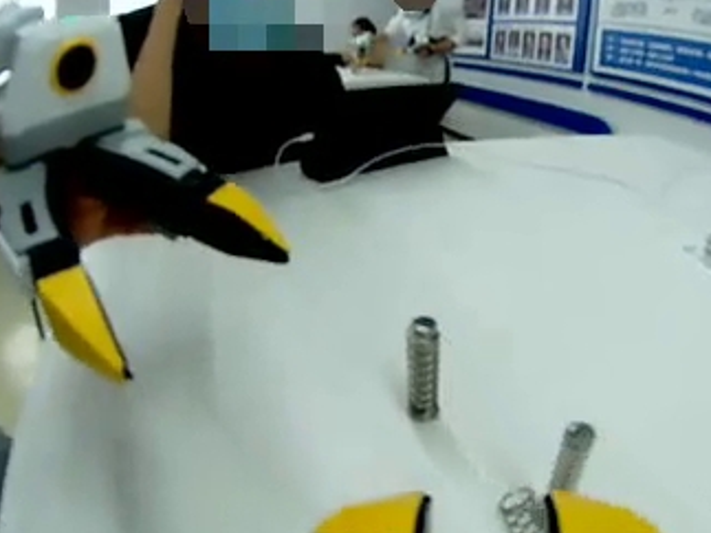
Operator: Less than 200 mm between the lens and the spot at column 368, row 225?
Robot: Nope.
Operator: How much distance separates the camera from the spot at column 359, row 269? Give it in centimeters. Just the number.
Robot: 37.9
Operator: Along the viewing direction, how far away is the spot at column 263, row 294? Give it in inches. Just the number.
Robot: 14.0
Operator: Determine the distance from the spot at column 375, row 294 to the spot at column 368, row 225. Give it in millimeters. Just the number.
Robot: 134
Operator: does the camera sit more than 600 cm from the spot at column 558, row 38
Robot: Nope.
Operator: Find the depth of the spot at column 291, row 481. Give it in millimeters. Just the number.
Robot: 199
